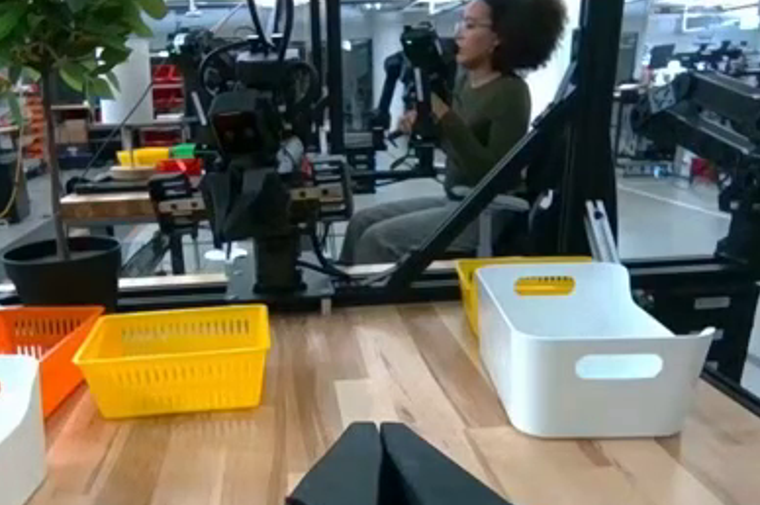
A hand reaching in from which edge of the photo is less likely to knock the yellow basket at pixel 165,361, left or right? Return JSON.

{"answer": "right"}

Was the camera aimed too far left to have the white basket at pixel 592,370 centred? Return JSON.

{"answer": "yes"}

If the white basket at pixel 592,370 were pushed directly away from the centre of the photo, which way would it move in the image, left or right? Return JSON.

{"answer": "right"}

